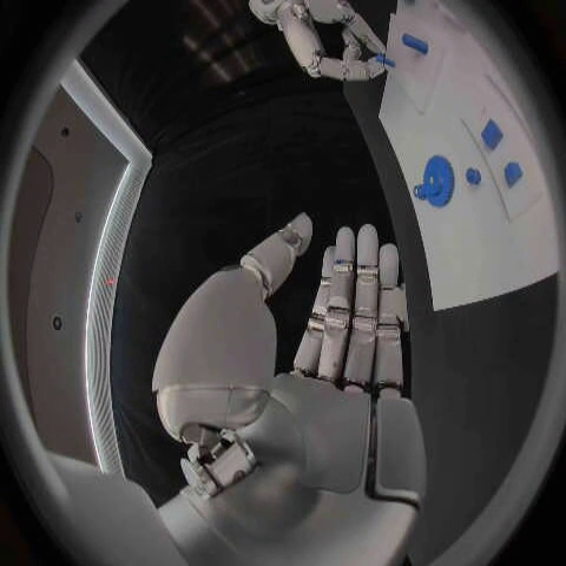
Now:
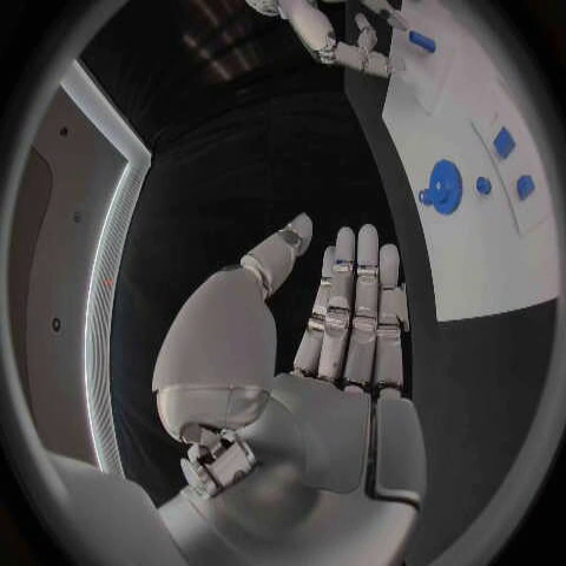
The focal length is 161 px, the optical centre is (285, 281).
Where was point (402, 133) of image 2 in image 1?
[399, 133]
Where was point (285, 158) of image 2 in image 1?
[285, 159]
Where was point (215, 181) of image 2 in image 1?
[215, 181]
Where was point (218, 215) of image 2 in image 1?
[219, 215]
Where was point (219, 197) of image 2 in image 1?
[220, 197]
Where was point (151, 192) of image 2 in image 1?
[152, 193]
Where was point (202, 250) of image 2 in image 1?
[203, 250]
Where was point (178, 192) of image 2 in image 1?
[179, 193]
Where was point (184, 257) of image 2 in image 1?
[185, 257]
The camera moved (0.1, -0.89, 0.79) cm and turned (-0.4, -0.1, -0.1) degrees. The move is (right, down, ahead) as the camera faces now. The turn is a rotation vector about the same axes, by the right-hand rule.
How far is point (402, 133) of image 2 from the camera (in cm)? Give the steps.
Match in image 1: (399, 133)
Lens distortion: too large to triangulate
Depth ≈ 20.7 cm
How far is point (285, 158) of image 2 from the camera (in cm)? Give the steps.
Match in image 1: (285, 159)
Lens distortion: too large to triangulate
Depth ≈ 60.4 cm
